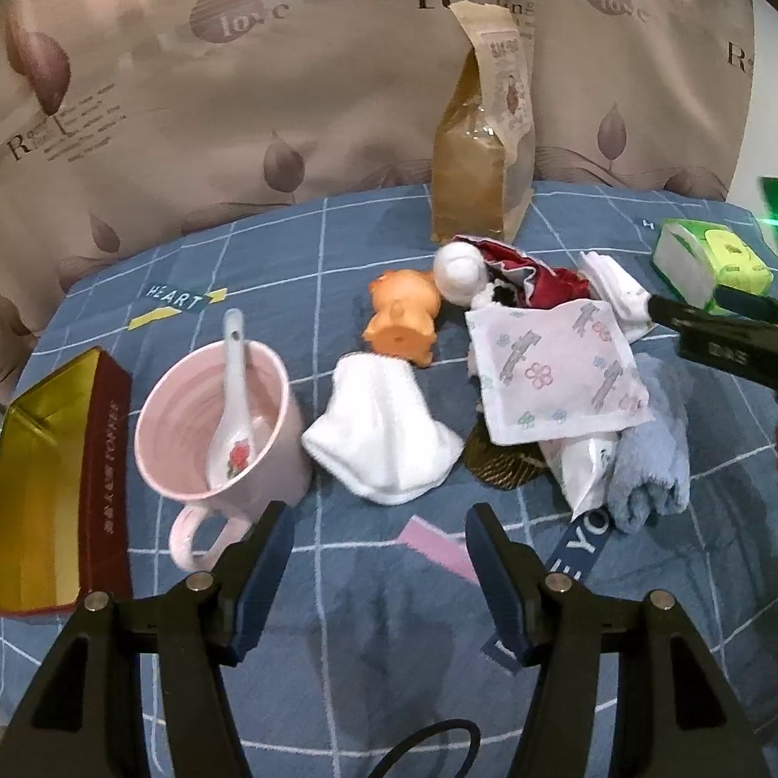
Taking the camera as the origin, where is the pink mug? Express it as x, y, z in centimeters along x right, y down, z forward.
[-12.3, 0.3, 20.9]

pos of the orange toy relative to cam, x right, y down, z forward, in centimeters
[2.0, -7.6, 25.3]

